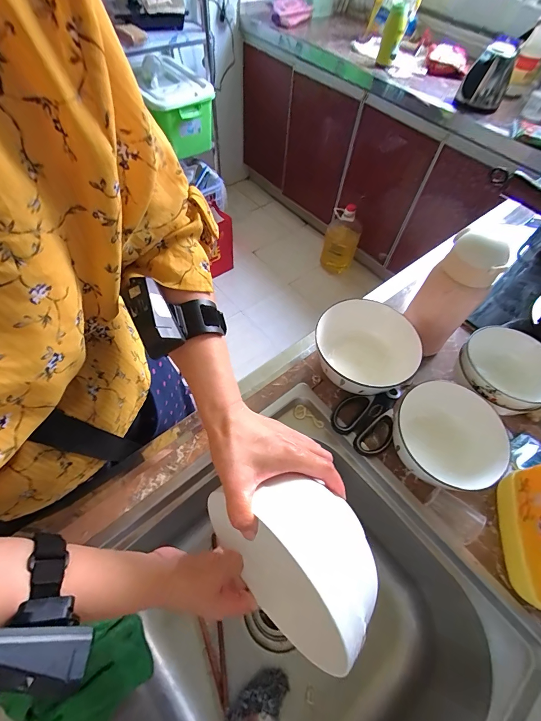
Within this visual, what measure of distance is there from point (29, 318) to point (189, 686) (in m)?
0.529

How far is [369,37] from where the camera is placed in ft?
4.632

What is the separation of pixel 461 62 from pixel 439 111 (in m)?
0.515

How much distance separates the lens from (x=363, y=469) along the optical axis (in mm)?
452

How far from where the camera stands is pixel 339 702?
438mm

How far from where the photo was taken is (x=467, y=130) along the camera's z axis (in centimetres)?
110.4

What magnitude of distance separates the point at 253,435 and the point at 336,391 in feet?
0.814

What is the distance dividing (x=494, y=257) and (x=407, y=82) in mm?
1324

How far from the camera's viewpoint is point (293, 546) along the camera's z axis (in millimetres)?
239

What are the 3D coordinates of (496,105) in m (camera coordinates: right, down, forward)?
(0.767, -0.864, 1.097)

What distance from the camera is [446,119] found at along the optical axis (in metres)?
1.119

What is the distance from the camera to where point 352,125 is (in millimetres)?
1387

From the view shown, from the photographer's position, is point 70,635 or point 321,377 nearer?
point 70,635

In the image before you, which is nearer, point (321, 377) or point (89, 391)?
point (89, 391)

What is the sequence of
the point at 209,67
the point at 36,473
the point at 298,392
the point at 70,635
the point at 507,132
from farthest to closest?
the point at 209,67 → the point at 507,132 → the point at 298,392 → the point at 36,473 → the point at 70,635

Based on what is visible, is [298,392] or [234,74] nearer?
[298,392]

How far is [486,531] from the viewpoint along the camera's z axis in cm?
41.5

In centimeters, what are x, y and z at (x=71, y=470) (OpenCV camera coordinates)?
(-20.9, 11.5, 34.0)

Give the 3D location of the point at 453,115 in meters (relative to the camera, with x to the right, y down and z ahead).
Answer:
(0.615, -0.823, 1.087)

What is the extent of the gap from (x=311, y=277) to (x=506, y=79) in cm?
99.5

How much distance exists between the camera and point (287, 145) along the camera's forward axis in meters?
1.703

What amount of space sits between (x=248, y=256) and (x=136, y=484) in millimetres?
1712

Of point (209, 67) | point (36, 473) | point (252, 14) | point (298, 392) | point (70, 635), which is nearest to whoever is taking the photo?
point (70, 635)
